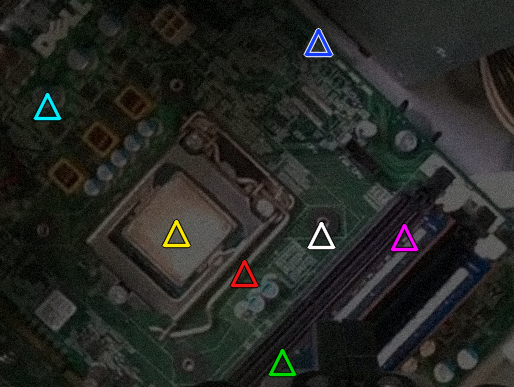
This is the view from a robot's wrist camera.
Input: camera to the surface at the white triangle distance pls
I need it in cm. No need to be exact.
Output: approximately 22 cm
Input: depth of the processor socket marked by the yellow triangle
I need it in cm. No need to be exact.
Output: approximately 22 cm
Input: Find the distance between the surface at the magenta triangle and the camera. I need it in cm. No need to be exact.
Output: approximately 21 cm
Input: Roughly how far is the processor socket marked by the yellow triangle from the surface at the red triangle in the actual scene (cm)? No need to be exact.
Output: approximately 3 cm
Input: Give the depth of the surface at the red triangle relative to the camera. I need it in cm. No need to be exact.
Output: approximately 23 cm
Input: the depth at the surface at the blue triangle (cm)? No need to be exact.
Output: approximately 21 cm
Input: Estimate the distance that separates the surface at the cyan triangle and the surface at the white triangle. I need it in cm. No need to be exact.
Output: approximately 11 cm
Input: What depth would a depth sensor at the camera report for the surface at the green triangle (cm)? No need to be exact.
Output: approximately 22 cm
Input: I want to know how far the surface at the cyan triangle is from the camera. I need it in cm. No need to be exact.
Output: approximately 22 cm
